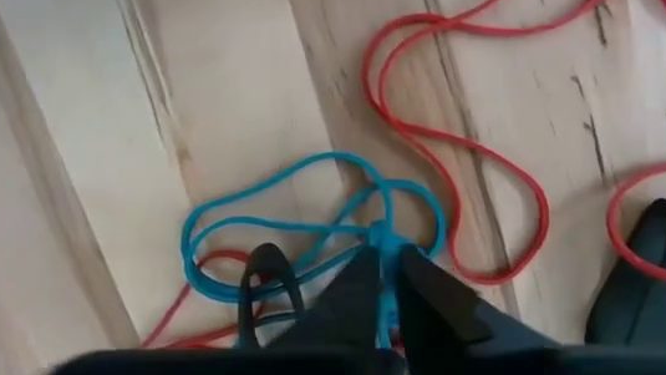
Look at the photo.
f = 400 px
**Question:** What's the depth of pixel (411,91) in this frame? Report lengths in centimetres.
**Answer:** 11.6

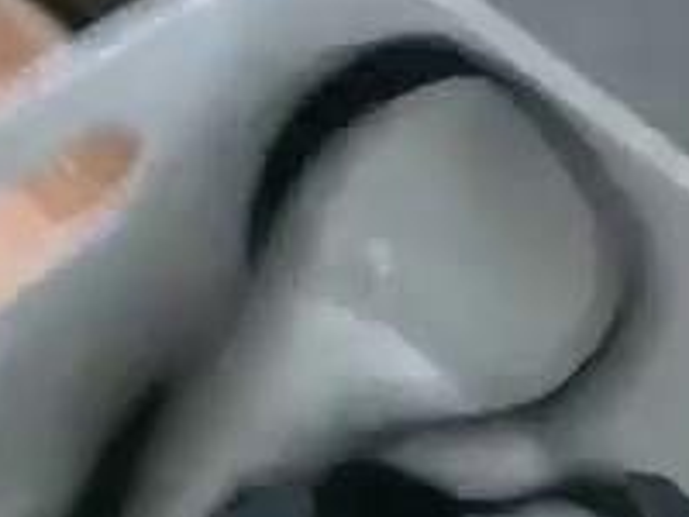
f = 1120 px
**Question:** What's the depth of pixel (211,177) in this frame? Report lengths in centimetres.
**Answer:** 18.6

